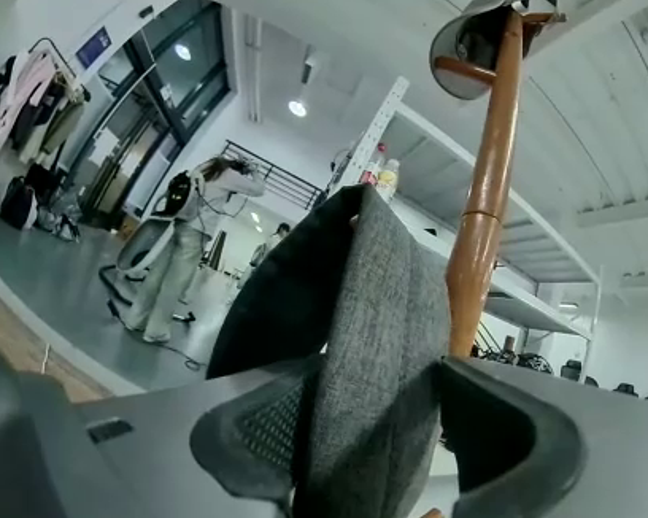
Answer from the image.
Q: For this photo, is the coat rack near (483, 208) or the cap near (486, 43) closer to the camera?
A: The coat rack.
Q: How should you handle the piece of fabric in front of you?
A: Grip it firmly and avoid snagging it.
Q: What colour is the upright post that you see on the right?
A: Brown
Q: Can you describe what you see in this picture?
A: A piece of cloth is held up close by a gripper near a wooden post, with metal shelving, hanging clothes and a person standing in a bright room behind.
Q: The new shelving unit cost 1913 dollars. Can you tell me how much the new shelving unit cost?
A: The new shelving unit cost 1913 dollars.
